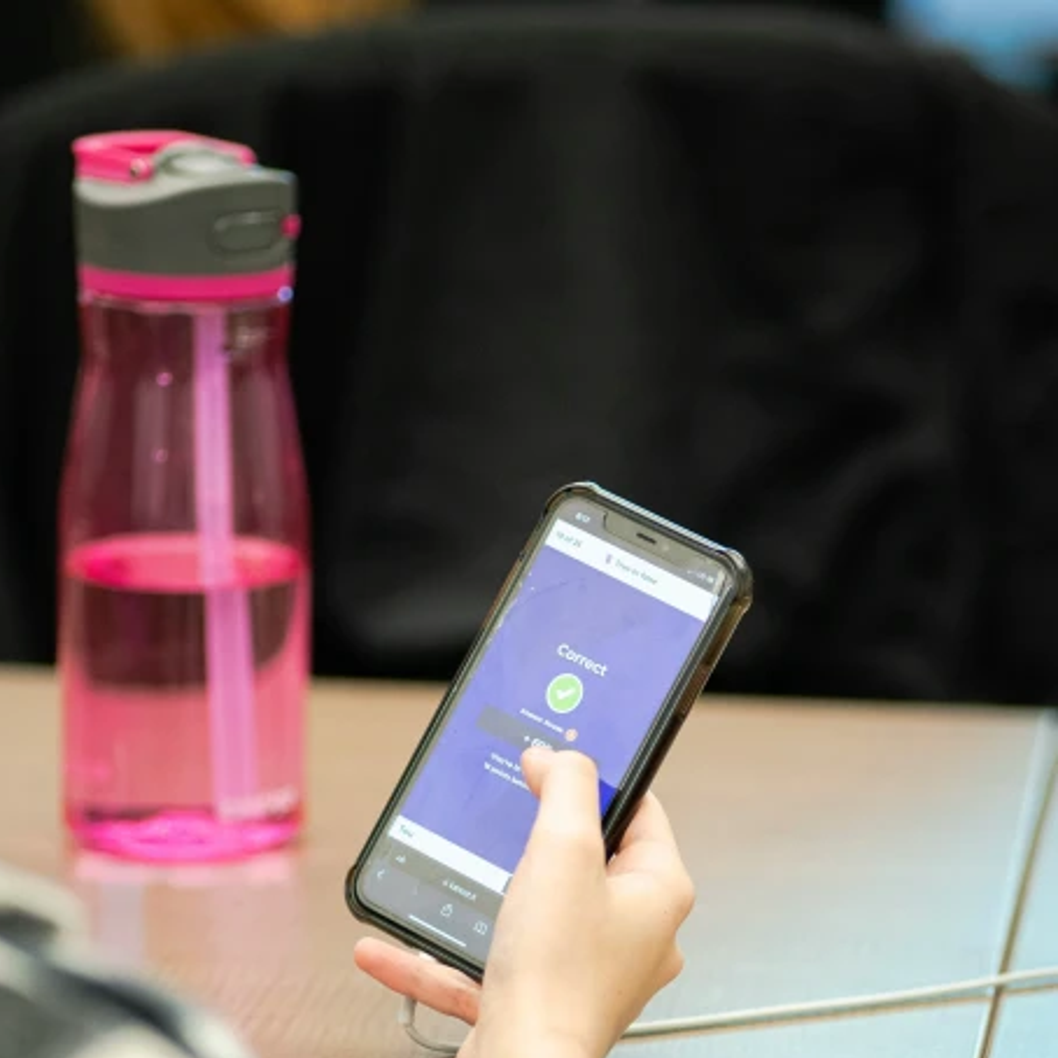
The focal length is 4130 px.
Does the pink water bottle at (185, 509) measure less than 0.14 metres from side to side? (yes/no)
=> Yes
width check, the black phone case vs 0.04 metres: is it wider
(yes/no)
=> Yes
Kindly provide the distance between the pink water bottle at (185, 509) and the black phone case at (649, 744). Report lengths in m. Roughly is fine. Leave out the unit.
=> 0.2
